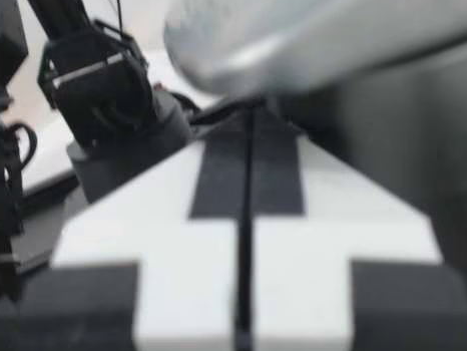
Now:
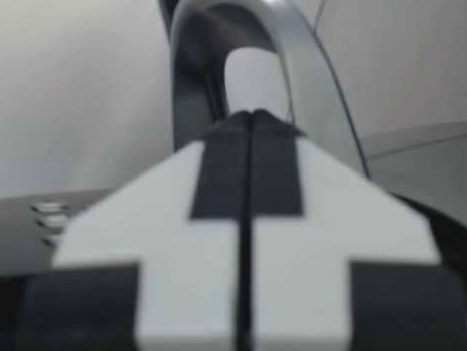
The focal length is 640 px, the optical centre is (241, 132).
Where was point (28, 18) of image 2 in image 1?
out of view
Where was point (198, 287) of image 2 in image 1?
moved
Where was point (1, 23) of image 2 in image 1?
out of view
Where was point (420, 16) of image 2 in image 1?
out of view
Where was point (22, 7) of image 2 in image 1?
out of view
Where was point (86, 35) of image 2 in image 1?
out of view
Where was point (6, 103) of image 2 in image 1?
out of view
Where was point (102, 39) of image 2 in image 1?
out of view
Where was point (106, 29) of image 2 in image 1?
out of view
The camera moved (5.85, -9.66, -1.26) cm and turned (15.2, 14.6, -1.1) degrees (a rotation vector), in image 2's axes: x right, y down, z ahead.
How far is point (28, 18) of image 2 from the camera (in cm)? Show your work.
Same point in image 1: out of view, so can't triangulate
Estimated depth ≈ 85.2 cm
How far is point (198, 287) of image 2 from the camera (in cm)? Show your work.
Same point in image 1: it moved, so can't triangulate
Estimated depth ≈ 6.3 cm
